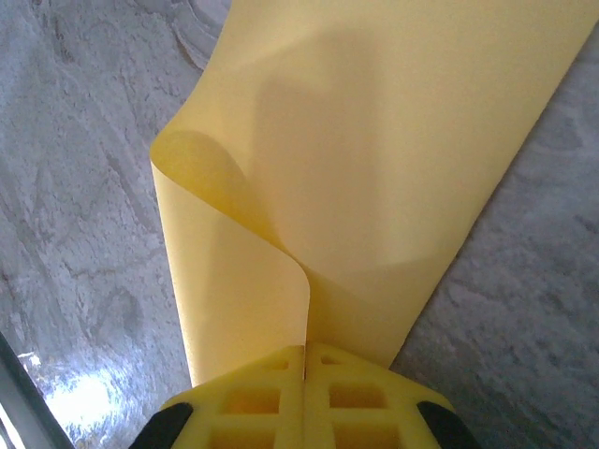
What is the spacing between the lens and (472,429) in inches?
2.96

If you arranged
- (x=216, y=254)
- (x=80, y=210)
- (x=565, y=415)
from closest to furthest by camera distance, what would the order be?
(x=565, y=415), (x=216, y=254), (x=80, y=210)

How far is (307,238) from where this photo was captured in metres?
0.10

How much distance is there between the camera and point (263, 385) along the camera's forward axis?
2.81 inches

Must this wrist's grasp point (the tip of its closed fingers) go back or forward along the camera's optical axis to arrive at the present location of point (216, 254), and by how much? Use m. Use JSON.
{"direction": "forward", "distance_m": 0.020}

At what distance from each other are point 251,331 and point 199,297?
23mm

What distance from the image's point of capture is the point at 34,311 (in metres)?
0.19

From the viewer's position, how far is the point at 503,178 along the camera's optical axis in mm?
73

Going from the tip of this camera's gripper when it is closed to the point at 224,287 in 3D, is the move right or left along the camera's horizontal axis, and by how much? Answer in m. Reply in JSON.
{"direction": "left", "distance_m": 0.024}

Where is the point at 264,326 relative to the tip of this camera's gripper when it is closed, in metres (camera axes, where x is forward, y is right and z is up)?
(0.009, -0.011, 0.007)

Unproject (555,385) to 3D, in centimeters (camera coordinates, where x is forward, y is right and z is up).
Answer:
(6.7, 4.7, -3.0)

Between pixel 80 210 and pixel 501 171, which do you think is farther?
pixel 80 210

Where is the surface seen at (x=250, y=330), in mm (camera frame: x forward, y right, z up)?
(105, -14, -30)

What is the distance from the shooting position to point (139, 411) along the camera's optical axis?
139 millimetres

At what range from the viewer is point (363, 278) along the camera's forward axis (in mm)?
87

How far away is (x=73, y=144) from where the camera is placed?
17.2 centimetres

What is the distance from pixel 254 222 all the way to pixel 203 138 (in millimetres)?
36

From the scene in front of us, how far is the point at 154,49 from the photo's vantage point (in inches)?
5.40

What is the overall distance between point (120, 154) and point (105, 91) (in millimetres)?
32

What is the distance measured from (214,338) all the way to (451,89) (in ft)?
0.30

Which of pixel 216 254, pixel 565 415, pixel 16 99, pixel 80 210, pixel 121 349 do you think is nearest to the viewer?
pixel 565 415

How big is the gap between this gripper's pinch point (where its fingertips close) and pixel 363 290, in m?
0.03

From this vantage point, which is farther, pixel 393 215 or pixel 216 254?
pixel 216 254

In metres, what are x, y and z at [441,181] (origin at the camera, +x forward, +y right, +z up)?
(0.078, 0.030, 0.009)

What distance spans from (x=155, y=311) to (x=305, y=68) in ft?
0.33

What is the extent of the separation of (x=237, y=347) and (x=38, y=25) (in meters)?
0.21

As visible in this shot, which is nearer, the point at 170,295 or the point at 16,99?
the point at 170,295
